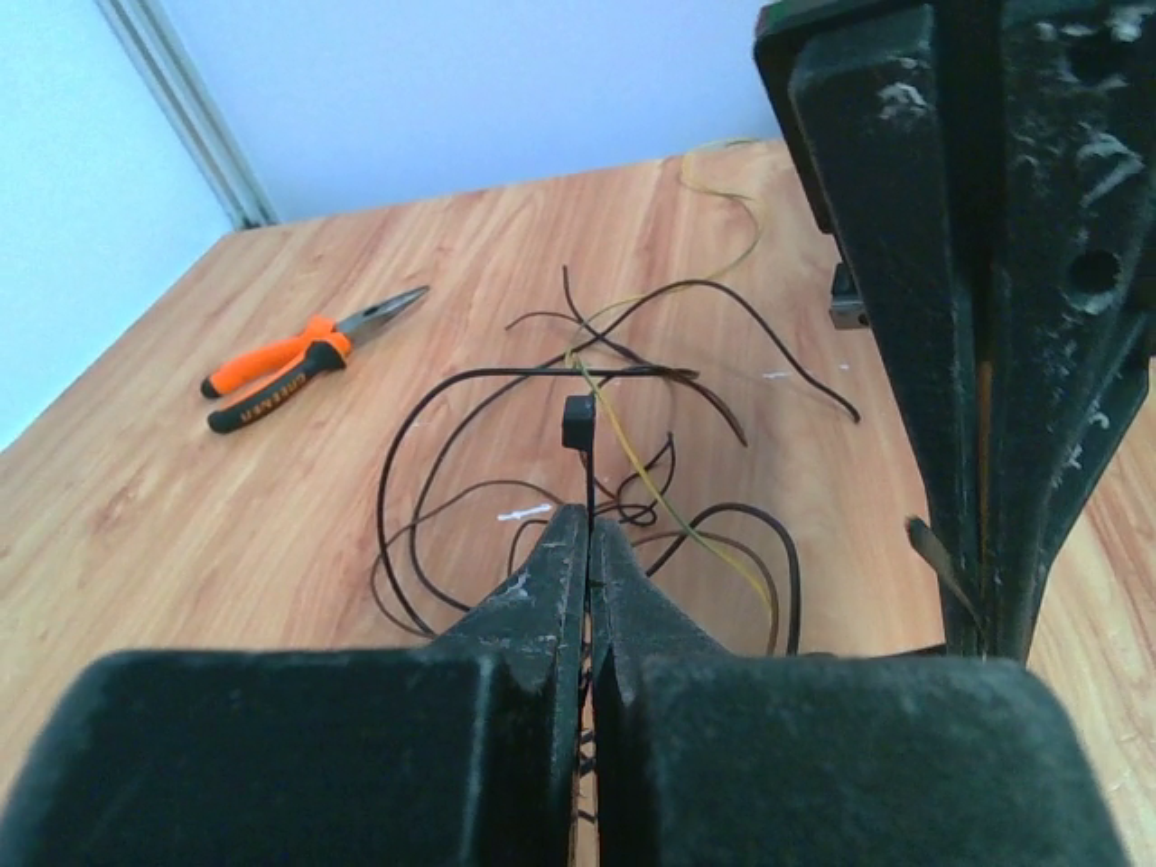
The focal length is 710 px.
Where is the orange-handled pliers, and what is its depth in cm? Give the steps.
Position in the image: (275, 371)
Endpoints: (237, 393), (425, 293)
Apparent size = √((425 − 237)² + (393 − 293)²) = 213 px
Actual size ≈ 14.0 cm
Depth = focal length × actual size / apparent size = 710 × 14.0 / 213 = 46.7 cm
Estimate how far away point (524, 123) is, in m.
0.644
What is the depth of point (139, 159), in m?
0.634
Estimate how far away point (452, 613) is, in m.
0.296
